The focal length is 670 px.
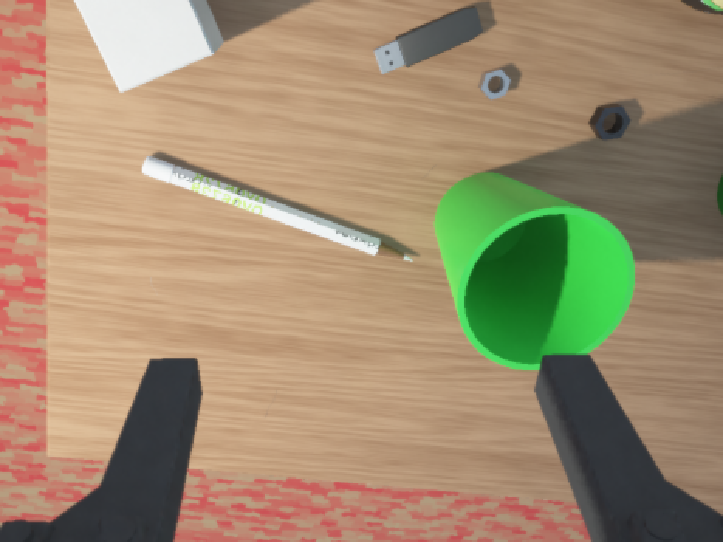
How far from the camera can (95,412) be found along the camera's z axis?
0.388 metres

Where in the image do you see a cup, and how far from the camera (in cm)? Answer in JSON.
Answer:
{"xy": [531, 270], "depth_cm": 35.1}

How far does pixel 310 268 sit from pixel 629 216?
179 mm

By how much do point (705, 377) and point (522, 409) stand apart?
0.115 meters

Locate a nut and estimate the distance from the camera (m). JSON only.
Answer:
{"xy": [502, 85], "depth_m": 0.337}

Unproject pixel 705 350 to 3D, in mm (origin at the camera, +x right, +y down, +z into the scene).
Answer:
(210, 49, 420)

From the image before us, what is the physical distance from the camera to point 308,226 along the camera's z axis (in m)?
0.350

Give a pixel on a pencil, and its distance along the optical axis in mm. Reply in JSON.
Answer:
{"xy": [267, 208], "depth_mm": 343}

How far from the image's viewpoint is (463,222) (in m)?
0.305

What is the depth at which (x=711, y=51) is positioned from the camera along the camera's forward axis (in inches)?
13.70

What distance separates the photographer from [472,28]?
1.054ft

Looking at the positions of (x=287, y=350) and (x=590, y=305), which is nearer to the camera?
(x=590, y=305)

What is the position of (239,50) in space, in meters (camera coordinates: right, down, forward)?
(-0.059, -0.106, 0.320)

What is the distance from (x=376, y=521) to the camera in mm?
1296

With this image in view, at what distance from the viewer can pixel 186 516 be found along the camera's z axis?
1240 mm

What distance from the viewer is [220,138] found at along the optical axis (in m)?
0.335

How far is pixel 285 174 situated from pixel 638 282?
0.213 m

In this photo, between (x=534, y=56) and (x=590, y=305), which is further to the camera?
(x=534, y=56)

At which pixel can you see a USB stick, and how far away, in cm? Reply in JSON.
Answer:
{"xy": [429, 39], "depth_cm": 32.1}

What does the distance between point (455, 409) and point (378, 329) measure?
0.253 ft
